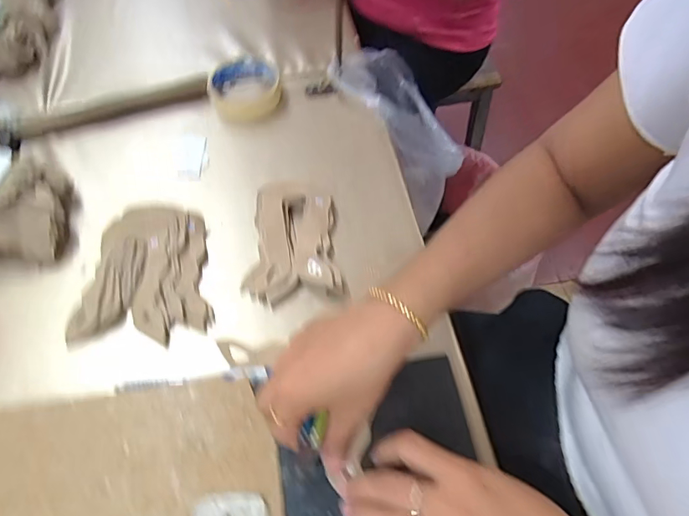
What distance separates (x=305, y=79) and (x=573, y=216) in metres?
0.377

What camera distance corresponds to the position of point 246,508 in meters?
0.324

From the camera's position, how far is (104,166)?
53.4 cm

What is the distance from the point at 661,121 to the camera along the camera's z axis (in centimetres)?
27.3

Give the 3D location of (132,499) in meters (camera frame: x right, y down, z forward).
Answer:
(-0.151, 0.171, 0.326)

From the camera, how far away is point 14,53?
57.5 cm

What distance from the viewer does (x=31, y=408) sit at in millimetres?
358

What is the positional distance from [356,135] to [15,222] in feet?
1.209

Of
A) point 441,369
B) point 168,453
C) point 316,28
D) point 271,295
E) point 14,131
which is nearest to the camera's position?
point 168,453

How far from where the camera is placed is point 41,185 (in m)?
0.444

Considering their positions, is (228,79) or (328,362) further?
(228,79)

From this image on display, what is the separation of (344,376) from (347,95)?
377mm

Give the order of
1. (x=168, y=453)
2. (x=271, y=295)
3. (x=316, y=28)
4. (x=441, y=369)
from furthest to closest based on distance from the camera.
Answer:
(x=316, y=28)
(x=271, y=295)
(x=441, y=369)
(x=168, y=453)

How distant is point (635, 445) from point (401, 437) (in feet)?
0.430

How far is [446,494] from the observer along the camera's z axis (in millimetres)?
290

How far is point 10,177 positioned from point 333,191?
0.319 meters

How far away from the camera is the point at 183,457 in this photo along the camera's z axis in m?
0.342

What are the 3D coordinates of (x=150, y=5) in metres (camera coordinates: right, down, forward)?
(-0.301, -0.391, 0.714)

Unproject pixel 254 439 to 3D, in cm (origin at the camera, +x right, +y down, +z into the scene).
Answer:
(-6.8, 13.5, 35.0)

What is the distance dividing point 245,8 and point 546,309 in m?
0.624

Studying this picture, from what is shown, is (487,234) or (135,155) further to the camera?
(135,155)

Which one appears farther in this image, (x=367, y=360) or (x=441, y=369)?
(x=441, y=369)

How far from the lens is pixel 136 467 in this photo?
337mm
